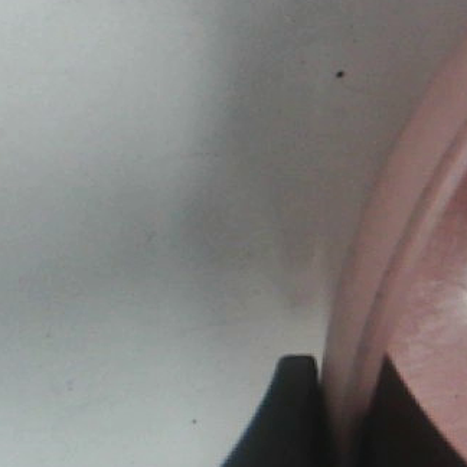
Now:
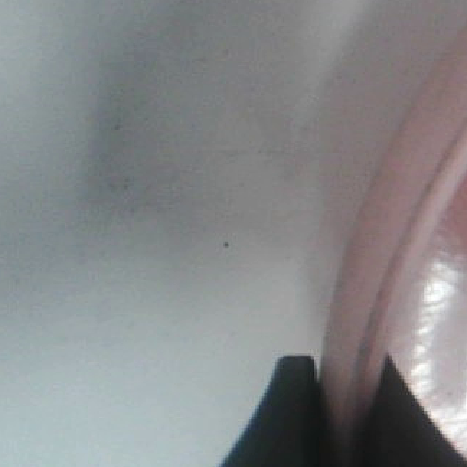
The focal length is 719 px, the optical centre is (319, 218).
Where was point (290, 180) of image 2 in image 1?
[216, 362]
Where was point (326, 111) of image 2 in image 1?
[240, 288]
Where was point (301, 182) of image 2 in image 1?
[230, 361]
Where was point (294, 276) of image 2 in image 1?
hidden
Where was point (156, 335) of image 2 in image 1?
out of view
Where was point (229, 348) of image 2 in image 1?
out of view
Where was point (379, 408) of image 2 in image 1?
on the gripper
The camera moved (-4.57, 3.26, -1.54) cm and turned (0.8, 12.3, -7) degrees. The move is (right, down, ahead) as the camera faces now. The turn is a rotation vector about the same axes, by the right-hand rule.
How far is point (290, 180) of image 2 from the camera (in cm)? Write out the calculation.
Same point in image 1: (216, 362)
Lens distortion: small
Corrected for the turn = (216, 362) rotated by (-0.8, -12.3, 7) degrees = (32, 357)
Shift in x = 32 − 290 = -258 px
Pixels from centre = 32 − 319 = -287 px
Depth = (focal length × move right − pixels from centre × move ahead) ÷ shift = (719 × (-4.57) − (-287) × (-1.54)) ÷ (-258) = (-3285.83 − 441.98) ÷ (-258) = -3727.81 ÷ (-258) = 14.4 cm
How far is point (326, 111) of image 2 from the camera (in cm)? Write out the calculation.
Same point in image 1: (240, 288)
Lens distortion: small
Corrected for the turn = (240, 288) rotated by (-0.8, -12.3, 7) degrees = (68, 281)
Shift in x = 68 − 326 = -258 px
Pixels from centre = 68 − 319 = -251 px
Depth = (focal length × move right − pixels from centre × move ahead) ÷ shift = (719 × (-4.57) − (-251) × (-1.54)) ÷ (-258) = (-3285.83 − 386.54) ÷ (-258) = -3672.37 ÷ (-258) = 14.2 cm
